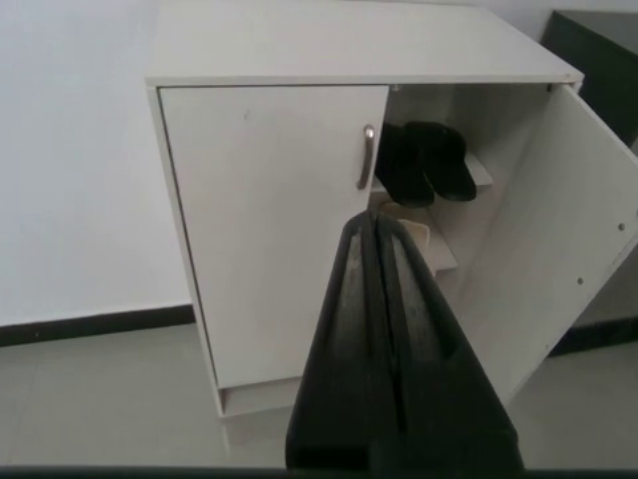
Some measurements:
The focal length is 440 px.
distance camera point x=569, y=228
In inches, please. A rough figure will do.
The distance between the lens and point x=569, y=228 is 23 inches.
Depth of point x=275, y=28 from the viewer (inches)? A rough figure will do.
Seen from the camera, point x=275, y=28 lies at a depth of 22 inches.
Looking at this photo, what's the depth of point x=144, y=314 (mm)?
Point x=144, y=314 sits 1096 millimeters from the camera.
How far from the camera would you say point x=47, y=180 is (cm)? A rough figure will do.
The estimated depth of point x=47, y=180 from the camera is 81 centimeters.
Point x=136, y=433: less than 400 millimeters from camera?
no
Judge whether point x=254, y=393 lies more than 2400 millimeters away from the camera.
no
